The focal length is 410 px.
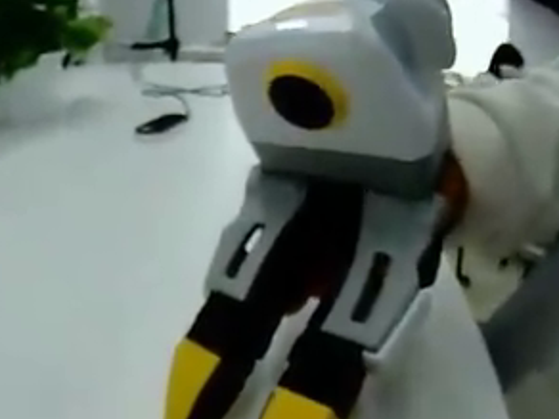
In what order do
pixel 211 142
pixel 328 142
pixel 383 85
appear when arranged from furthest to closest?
pixel 211 142
pixel 328 142
pixel 383 85

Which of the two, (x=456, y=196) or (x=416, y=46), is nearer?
(x=416, y=46)

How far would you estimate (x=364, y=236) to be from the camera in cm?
14.8

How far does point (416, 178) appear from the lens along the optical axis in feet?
0.463

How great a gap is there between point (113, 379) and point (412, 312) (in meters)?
0.133

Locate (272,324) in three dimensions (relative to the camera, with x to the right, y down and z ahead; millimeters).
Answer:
(-2, 48, 167)

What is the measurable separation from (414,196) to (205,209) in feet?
0.716

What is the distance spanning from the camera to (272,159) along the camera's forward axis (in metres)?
0.169

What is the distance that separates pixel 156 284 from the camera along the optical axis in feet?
0.771

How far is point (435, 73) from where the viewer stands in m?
0.139

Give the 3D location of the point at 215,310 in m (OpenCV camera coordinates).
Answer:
(-0.025, 0.039, 0.153)

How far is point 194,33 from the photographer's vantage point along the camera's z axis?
15.383 ft

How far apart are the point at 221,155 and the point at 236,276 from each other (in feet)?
1.086

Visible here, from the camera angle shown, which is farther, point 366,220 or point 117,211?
point 117,211

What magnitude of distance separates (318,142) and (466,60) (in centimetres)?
544.7

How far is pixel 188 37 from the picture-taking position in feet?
15.409

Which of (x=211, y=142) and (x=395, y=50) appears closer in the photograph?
(x=395, y=50)

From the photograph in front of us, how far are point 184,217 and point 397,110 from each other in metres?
0.229

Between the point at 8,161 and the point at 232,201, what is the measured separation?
1.008 feet

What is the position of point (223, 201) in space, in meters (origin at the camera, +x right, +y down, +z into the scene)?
(-0.049, -0.007, 0.354)

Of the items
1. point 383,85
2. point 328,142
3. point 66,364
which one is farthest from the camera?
point 66,364

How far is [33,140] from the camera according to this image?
517 mm

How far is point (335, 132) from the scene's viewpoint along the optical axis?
13.8 centimetres
